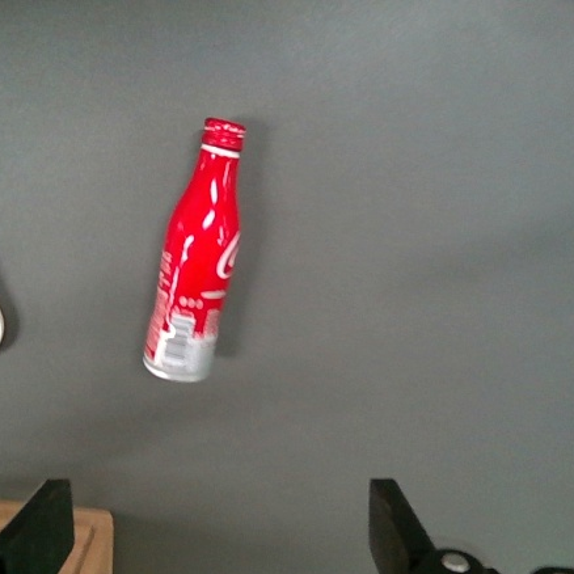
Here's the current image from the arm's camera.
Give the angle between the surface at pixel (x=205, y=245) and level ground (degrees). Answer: 8
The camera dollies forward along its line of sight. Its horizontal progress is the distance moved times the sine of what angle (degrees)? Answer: 17
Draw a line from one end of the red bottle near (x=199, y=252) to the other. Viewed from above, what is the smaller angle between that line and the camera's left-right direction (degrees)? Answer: 75
